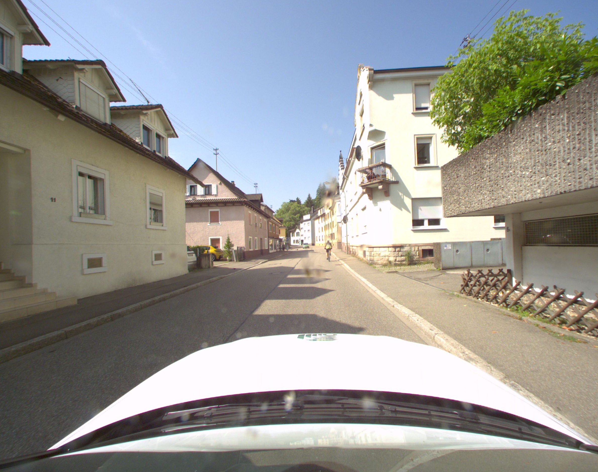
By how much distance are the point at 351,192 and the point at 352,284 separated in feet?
56.3

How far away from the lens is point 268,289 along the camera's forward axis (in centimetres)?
815

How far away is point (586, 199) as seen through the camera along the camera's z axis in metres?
3.81

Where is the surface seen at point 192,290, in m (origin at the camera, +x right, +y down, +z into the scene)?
(-4.01, 2.08, 9.51)

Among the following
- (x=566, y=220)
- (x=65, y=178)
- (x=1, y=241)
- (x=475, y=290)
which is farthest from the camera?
(x=65, y=178)

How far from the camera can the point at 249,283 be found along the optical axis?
398 inches

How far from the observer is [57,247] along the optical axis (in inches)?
278

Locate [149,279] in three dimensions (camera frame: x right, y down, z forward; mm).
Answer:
(-6213, 1827, 10563)

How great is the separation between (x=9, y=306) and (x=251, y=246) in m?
21.0

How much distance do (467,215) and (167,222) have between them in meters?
12.2

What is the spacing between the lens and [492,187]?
432cm

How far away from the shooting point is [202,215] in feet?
79.2

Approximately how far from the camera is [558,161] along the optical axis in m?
3.09

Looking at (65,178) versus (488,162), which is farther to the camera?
(65,178)

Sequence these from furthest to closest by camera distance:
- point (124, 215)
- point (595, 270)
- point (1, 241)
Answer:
point (124, 215)
point (1, 241)
point (595, 270)

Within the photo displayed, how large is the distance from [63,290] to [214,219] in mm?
17543

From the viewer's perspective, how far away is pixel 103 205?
8.69 m

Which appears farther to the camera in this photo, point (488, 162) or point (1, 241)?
point (1, 241)

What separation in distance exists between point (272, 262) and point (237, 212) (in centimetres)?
629

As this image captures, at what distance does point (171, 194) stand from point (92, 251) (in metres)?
5.06

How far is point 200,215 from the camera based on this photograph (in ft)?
79.2

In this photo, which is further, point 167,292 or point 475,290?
point 167,292

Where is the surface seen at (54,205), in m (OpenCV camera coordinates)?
(-6.62, -0.82, 7.08)
